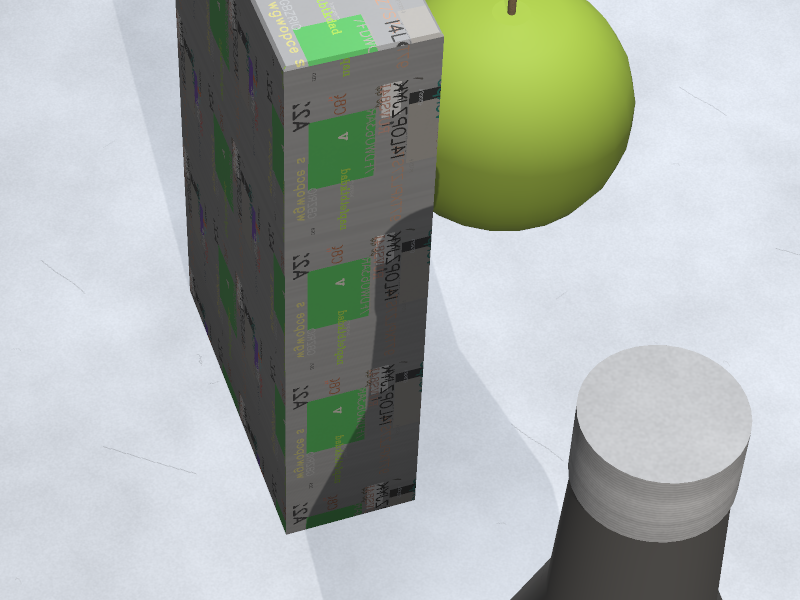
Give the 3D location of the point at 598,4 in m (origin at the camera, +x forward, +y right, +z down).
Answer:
(0.822, 0.067, -0.100)

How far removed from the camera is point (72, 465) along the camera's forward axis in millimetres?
688

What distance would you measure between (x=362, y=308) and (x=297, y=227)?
40 mm

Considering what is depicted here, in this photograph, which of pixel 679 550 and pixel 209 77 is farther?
pixel 209 77

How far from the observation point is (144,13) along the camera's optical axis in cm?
81.2

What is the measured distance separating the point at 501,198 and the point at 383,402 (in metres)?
0.096

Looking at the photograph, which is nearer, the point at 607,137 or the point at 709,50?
the point at 607,137

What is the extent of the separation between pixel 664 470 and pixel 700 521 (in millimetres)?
15

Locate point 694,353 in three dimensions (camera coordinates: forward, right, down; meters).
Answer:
(0.422, 0.051, 0.009)

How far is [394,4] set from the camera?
554 mm

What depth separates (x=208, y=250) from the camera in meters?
0.685

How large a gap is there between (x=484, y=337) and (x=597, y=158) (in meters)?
0.063

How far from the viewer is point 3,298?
72.8cm

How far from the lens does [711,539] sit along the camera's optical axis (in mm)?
423

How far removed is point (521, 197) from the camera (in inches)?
28.06

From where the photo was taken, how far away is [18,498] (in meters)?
0.680

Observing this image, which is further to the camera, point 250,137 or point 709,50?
point 709,50

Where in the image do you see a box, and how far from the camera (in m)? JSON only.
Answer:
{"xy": [315, 234], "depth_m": 0.584}
